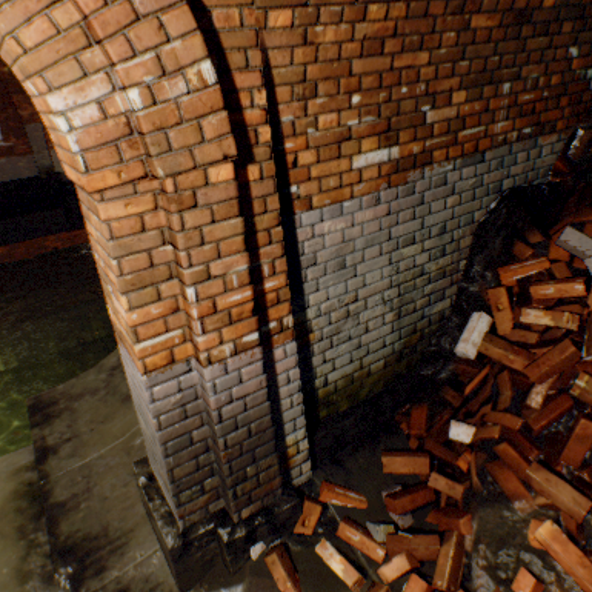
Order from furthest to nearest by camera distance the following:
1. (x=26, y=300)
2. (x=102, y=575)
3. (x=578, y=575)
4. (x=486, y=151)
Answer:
1. (x=26, y=300)
2. (x=486, y=151)
3. (x=102, y=575)
4. (x=578, y=575)

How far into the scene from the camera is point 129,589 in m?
3.26

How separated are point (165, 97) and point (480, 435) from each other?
2.65 metres

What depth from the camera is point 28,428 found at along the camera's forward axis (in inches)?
516

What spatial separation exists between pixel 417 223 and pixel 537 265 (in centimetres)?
83

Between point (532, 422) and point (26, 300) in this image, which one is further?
point (26, 300)

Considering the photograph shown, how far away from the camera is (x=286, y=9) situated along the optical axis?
2342mm

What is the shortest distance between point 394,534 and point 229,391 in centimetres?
143

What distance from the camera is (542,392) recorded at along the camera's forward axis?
302 centimetres

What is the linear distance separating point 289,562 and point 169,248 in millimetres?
2022

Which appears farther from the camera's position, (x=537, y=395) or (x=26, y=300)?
(x=26, y=300)

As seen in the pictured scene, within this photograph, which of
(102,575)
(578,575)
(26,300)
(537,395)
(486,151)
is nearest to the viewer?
(578,575)

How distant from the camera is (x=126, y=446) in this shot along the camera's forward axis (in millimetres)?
4381

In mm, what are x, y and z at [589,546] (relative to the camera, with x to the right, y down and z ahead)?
(1459, 1234, 2597)

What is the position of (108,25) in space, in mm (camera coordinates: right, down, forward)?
(-745, -1075, 1850)

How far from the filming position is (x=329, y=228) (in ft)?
10.2

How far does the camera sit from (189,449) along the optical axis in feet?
9.63

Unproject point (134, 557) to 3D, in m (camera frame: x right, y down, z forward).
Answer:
(-1.09, 1.74, 3.44)

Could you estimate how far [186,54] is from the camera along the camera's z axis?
2024 millimetres

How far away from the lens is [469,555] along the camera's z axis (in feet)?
9.73

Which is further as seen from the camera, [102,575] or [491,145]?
[491,145]

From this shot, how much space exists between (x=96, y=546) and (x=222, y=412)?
5.54 ft

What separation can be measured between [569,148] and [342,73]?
2.47 meters
